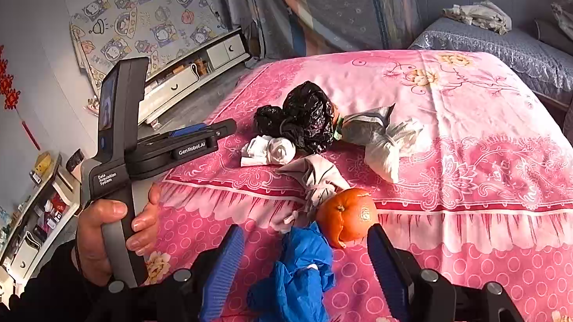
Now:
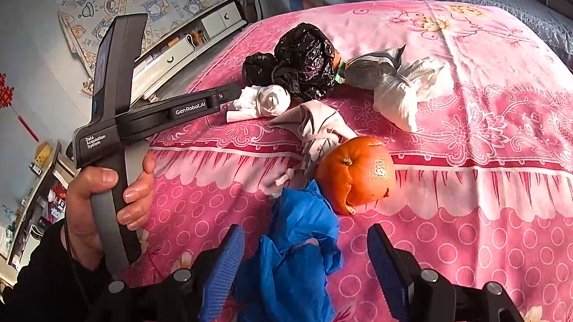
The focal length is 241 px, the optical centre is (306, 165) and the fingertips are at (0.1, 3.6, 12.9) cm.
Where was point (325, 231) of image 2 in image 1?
[323, 259]
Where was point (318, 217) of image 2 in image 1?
[318, 249]
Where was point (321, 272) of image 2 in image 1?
[319, 289]
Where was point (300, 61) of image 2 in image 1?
[305, 120]
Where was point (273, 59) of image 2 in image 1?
[282, 113]
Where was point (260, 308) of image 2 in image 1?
[273, 314]
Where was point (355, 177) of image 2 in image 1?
[346, 220]
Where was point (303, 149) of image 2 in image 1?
[306, 196]
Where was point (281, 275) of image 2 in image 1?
[291, 289]
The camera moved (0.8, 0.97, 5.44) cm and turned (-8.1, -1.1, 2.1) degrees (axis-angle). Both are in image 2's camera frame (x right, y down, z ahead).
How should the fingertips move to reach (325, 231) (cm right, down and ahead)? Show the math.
Match in image 1: (323, 259)
Lens distortion: too large to triangulate
Estimated depth ≈ 14.1 cm
Right of the camera = (x - centre x) · depth / focal length = (325 - 306) · 14.1 / 241 = 1.1 cm
Down from the camera = (y - centre y) · depth / focal length = (231 - 165) · 14.1 / 241 = 3.9 cm
Offset = (right, down, depth) - fingertips = (1.1, 3.9, 14.1) - (0.1, 3.6, 12.9) = (1.0, 0.3, 1.2) cm
Between the fingers? maybe
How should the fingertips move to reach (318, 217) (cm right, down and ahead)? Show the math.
Match in image 1: (318, 249)
Lens distortion: small
With the camera's turn undone = (318, 249) rotated by (8.1, 1.1, -2.1) degrees = (324, 212)
Parallax in x = 324 - 318 = 6 px, too small to triangulate
Estimated depth ≈ 14.5 cm
Right of the camera = (x - centre x) · depth / focal length = (318 - 306) · 14.5 / 241 = 0.7 cm
Down from the camera = (y - centre y) · depth / focal length = (217 - 165) · 14.5 / 241 = 3.1 cm
Offset = (right, down, depth) - fingertips = (0.7, 3.1, 14.5) - (0.1, 3.6, 12.9) = (0.6, -0.5, 1.6) cm
Between the fingers? no
